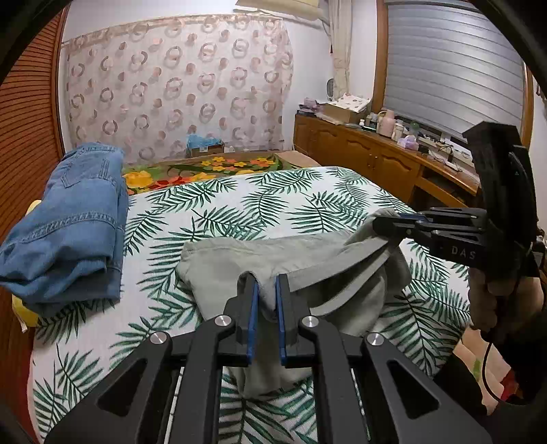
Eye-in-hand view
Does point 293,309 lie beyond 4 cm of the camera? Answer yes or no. yes
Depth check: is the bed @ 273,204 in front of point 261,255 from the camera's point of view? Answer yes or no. no
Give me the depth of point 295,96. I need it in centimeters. 197.0 cm
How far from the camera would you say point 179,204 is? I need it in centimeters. 33.8 cm
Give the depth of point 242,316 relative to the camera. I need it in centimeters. 8.3 cm
